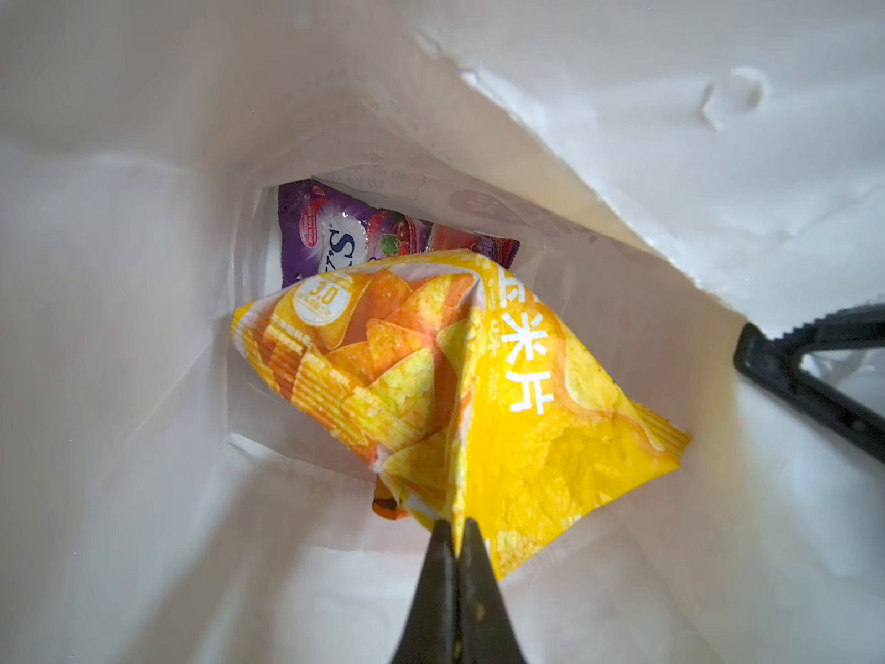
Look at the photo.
> Sorting objects by depth in ascending order, with depth measured from the camera, which comes first, the yellow packet at (498, 403) or the purple packet at (338, 235)?
the yellow packet
> Sweeping a sheet leftward across the whole view, which ends up covered last: the yellow packet at (498, 403) or the purple packet at (338, 235)?
the purple packet
> If you reflected this image in a mirror held along its side edge, would the reflection show the purple packet at (338, 235) to the right or left of the yellow packet at (498, 403)?
right
